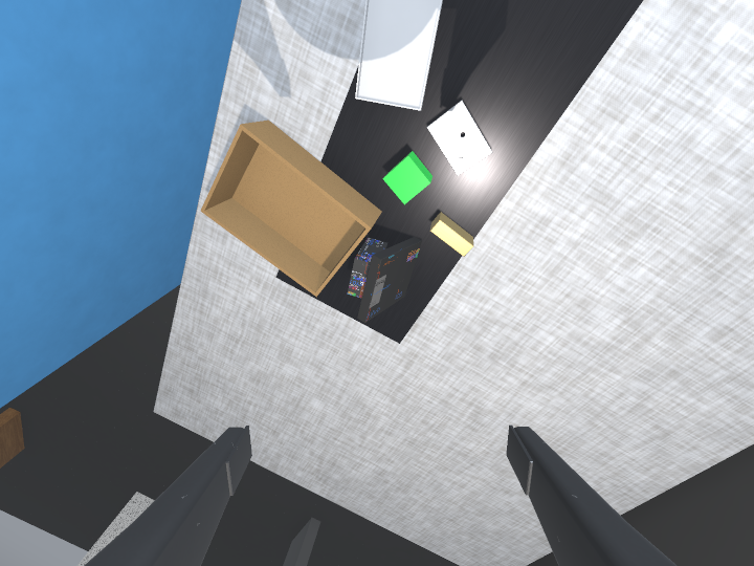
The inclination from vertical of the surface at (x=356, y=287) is 90 degrees.
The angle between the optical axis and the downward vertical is 30 degrees.
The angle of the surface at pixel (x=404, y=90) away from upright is 90 degrees.
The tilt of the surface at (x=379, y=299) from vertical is 24 degrees.
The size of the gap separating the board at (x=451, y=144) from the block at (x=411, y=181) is 27 millimeters.
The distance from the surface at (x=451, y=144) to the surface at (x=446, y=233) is 106 millimeters.
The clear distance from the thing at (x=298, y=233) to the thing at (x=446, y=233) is 70 millimeters.
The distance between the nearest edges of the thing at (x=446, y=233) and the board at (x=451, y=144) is 53 millimeters.
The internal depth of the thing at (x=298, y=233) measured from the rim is 66 millimeters.
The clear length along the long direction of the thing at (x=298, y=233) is 182 millimeters.
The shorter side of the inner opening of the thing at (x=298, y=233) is 124 millimeters.
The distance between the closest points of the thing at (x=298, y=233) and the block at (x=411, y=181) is 42 millimeters.
